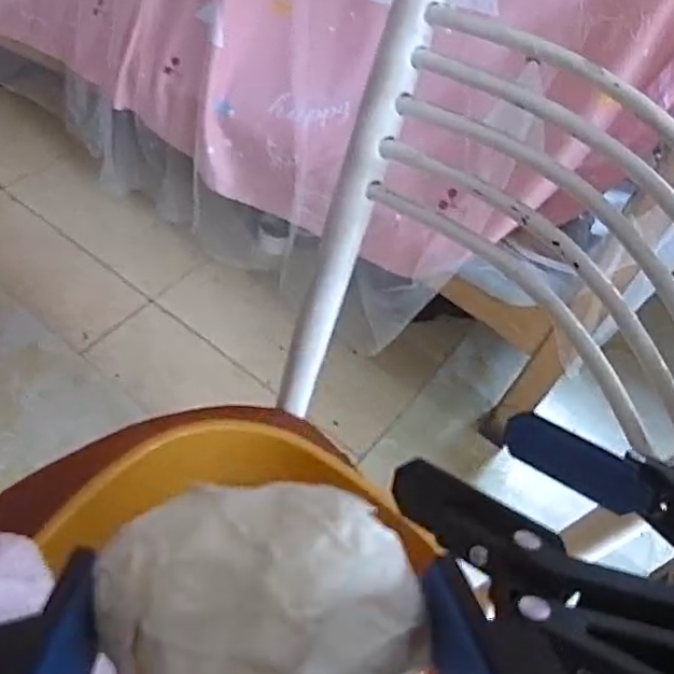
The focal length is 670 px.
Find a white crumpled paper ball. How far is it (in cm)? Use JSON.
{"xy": [258, 611], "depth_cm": 9.1}
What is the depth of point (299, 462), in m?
0.37
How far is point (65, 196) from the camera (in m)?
1.38
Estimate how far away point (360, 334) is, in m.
1.20
